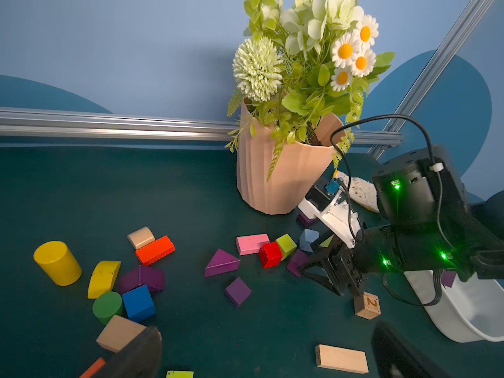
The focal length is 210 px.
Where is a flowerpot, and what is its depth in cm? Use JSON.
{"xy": [274, 196], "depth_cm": 40.8}
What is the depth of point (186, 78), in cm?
42.5
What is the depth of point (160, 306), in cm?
29.3
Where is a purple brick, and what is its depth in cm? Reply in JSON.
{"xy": [143, 275], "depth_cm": 28.8}
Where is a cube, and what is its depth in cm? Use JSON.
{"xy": [139, 303], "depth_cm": 26.4}
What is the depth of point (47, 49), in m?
0.339
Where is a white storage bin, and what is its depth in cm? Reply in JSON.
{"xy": [475, 312], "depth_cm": 44.2}
